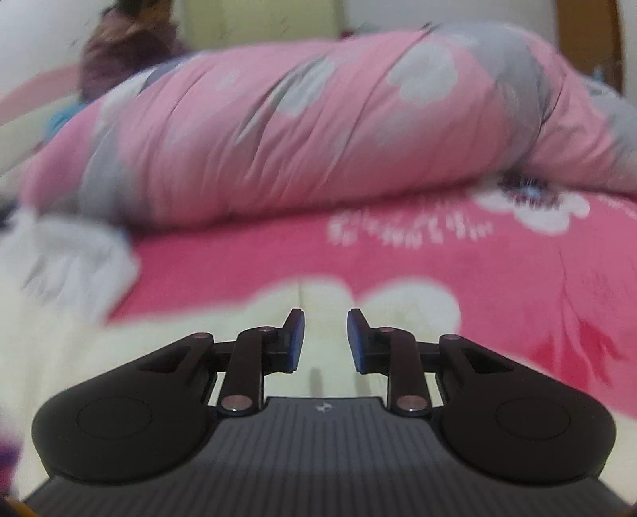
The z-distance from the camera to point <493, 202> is 39.3 centimetres.
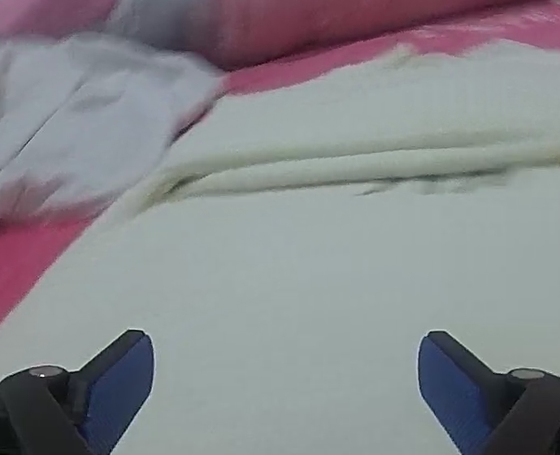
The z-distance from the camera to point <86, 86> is 64.7 centimetres.
